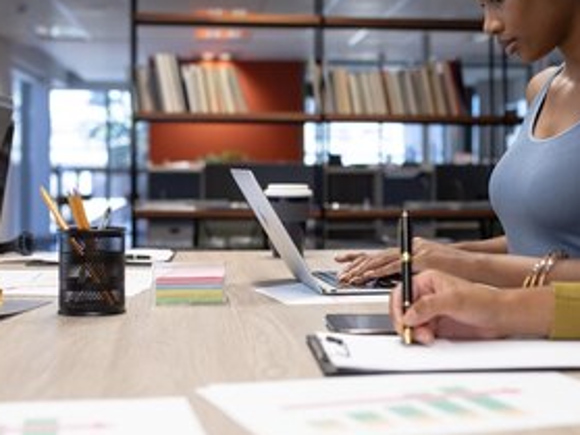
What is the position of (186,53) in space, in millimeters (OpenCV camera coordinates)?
(-1334, -2124, 13201)

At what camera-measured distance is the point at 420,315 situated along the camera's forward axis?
1077mm

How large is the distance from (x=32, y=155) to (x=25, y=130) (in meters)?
0.42

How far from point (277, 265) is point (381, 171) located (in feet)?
17.5

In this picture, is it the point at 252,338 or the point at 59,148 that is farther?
the point at 59,148

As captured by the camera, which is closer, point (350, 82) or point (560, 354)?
point (560, 354)

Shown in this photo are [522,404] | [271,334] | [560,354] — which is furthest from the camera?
[271,334]

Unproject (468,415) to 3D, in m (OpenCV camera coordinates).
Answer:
(0.14, 0.15, 0.78)

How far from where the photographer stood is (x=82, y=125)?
1682 centimetres

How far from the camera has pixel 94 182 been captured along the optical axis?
16.3 meters

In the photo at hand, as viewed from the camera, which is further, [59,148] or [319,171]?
[59,148]

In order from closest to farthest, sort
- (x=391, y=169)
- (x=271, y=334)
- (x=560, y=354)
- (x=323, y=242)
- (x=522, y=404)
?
1. (x=522, y=404)
2. (x=560, y=354)
3. (x=271, y=334)
4. (x=323, y=242)
5. (x=391, y=169)

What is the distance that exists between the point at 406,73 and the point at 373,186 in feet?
4.20

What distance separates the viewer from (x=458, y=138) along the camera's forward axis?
13.9m

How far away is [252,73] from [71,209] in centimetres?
1258

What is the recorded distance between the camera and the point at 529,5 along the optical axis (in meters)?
1.79

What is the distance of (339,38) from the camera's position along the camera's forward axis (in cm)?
1152

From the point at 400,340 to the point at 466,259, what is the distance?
0.49m

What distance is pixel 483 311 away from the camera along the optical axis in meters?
1.08

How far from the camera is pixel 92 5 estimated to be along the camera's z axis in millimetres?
9656

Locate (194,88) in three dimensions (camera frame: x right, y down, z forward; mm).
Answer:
(-479, -652, 5161)

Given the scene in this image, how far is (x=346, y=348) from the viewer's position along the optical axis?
105 cm

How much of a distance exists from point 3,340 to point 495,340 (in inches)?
22.0
